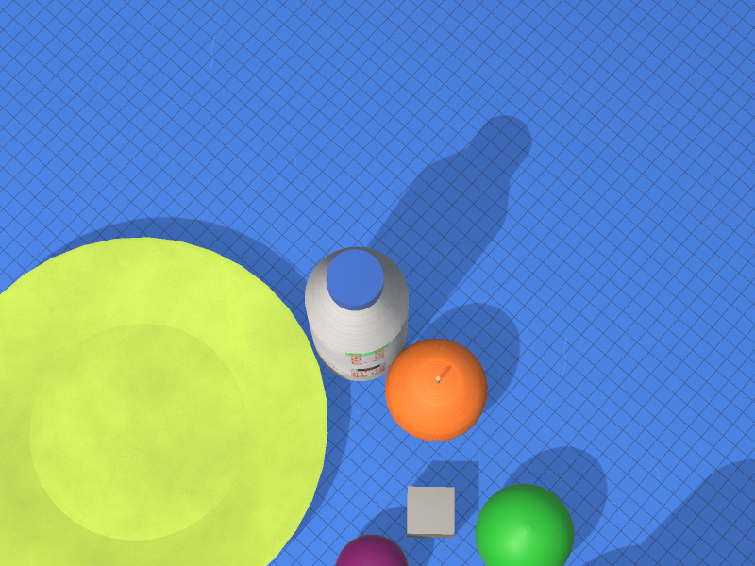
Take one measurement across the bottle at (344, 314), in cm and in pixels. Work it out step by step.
Physical span ~ 5.5 cm
Endpoints: (307, 314), (408, 314)
Span in the image = 408 - 307 = 101 px
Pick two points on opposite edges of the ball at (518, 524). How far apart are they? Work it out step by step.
Physical span ~ 5.4 cm
Endpoints: (476, 524), (572, 524)
Span in the image = 572 - 476 = 96 px
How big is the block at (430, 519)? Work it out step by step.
Physical span ~ 2.9 cm
Endpoints: (430, 487), (430, 537)
Span in the image = 537 - 487 = 50 px
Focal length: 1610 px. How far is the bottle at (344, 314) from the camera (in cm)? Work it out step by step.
Depth = focal length * physical span / span in the image = 1610 * 5.5 / 101 = 87.7 cm
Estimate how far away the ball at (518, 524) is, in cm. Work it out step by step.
Depth = focal length * physical span / span in the image = 1610 * 5.4 / 96 = 90.6 cm
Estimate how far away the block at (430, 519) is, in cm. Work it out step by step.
Depth = focal length * physical span / span in the image = 1610 * 2.9 / 50 = 93.4 cm
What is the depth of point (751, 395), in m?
0.972
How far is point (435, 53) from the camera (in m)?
1.025
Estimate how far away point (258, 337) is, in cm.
96.9
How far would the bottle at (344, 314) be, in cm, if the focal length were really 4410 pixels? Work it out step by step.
Depth = focal length * physical span / span in the image = 4410 * 5.5 / 101 = 240.1 cm
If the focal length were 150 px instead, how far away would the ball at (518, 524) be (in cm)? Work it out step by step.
Depth = focal length * physical span / span in the image = 150 * 5.4 / 96 = 8.4 cm
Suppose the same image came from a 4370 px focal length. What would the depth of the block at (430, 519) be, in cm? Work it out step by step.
Depth = focal length * physical span / span in the image = 4370 * 2.9 / 50 = 253.5 cm
